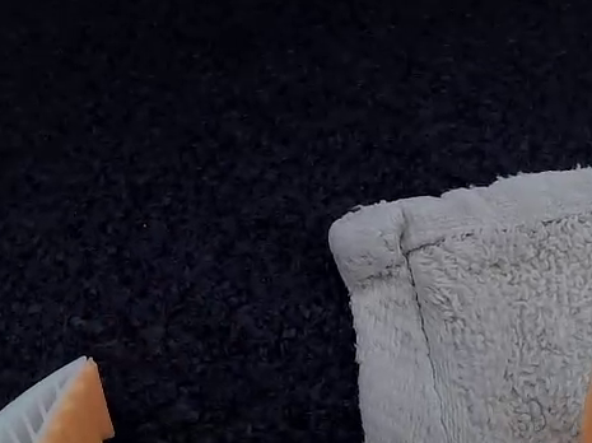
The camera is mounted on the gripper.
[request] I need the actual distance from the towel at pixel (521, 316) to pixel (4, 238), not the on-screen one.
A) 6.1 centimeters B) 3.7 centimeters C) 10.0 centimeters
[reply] C
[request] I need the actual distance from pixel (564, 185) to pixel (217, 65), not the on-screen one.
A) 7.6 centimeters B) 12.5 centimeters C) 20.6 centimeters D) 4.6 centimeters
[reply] A
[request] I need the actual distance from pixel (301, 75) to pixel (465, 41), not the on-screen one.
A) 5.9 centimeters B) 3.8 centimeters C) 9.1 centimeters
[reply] B
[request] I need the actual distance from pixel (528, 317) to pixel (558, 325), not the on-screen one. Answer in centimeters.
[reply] 0.6 centimeters.
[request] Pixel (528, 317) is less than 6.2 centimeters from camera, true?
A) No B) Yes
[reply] A
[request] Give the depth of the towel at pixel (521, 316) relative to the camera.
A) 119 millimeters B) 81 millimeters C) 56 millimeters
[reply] A
